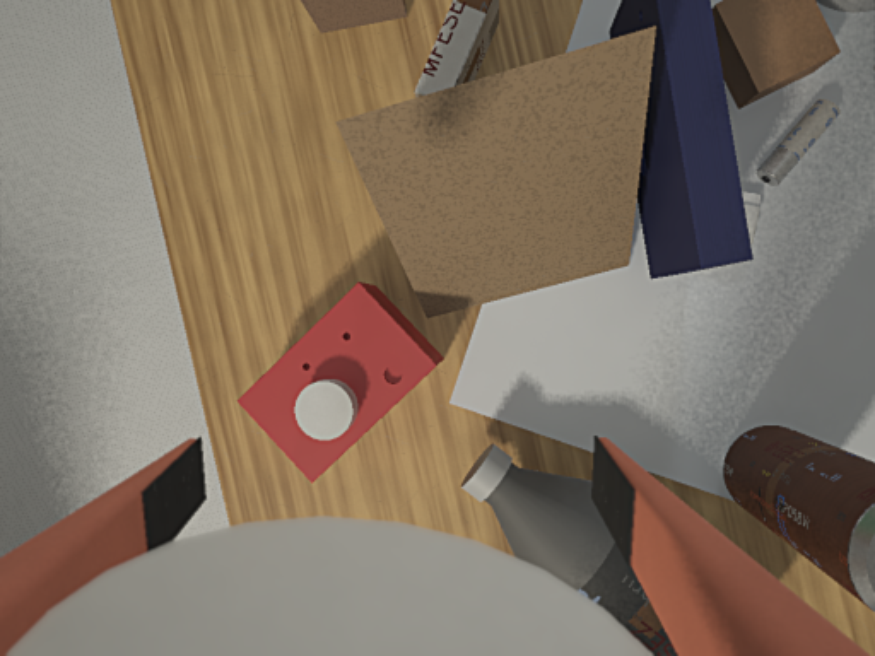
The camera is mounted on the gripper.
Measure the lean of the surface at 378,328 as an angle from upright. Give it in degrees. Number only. 90
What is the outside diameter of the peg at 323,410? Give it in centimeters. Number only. 3.1
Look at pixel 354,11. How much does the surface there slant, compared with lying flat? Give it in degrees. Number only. 90
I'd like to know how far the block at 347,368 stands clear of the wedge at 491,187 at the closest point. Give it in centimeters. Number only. 0.9
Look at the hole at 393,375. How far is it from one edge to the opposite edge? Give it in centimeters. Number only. 1.0
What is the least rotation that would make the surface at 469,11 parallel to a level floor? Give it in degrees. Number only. 0
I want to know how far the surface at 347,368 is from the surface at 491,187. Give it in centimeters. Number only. 12.4
